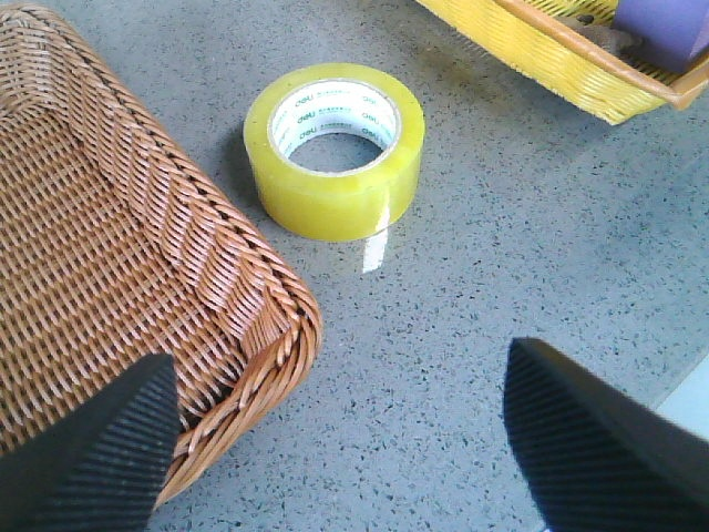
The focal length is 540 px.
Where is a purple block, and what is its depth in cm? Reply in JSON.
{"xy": [672, 27], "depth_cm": 36.1}
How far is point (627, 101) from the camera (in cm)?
33.8
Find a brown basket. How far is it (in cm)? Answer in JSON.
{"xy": [129, 259], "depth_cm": 32.4}
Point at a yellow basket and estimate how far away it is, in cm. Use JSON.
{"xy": [521, 32], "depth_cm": 37.3}
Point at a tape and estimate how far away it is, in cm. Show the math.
Location: (326, 99)
Edge pixels: (319, 239), (343, 63)
Size in the image = √((343 - 319)² + (239 - 63)²) = 178 px
Physical size ≈ 12.0 cm
Distance = focal length · physical size / size in the image = 540 · 12.0 / 178 = 36.4 cm
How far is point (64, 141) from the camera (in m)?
0.374
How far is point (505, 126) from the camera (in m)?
0.388
